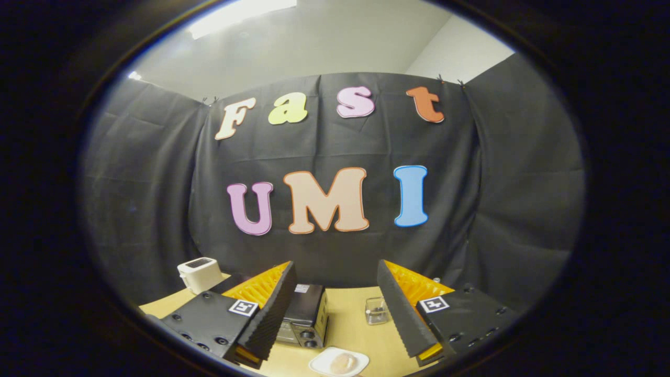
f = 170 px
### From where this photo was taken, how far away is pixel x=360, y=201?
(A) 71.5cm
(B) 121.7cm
A

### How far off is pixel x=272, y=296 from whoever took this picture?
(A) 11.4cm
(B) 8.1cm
B

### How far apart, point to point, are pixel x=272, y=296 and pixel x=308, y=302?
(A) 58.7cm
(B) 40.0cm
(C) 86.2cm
B

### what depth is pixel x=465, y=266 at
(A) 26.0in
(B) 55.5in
A

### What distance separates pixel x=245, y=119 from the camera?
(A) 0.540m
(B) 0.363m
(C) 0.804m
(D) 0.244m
C

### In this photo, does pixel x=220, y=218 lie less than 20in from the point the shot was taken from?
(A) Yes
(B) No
B

